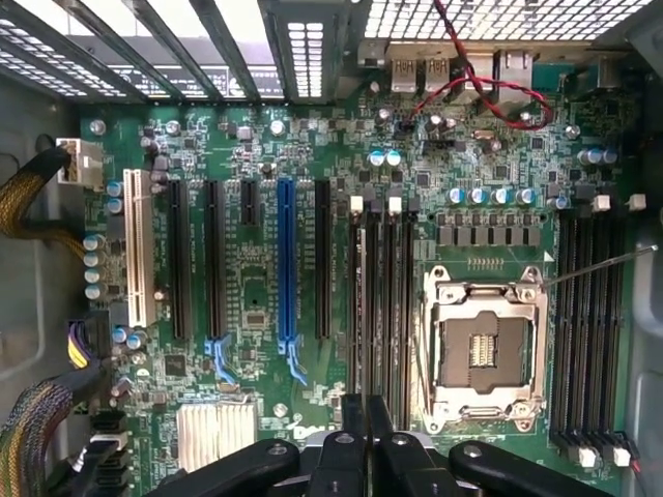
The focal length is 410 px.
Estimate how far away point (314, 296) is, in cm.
23.9
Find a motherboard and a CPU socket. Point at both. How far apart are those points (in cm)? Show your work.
Motherboard: pixel (291, 258), depth ≈ 22.8 cm
CPU socket: pixel (482, 351), depth ≈ 24.2 cm
Difference in the image plane ≈ 12.5 cm
Depth difference = 24.2 − 22.8 = 1.4 cm
Straight-line distance = √(difference in the image plane² + depth difference²) = √(12.5² + 1.4²) = 12.6 cm
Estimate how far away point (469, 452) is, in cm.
9.9
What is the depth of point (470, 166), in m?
0.235
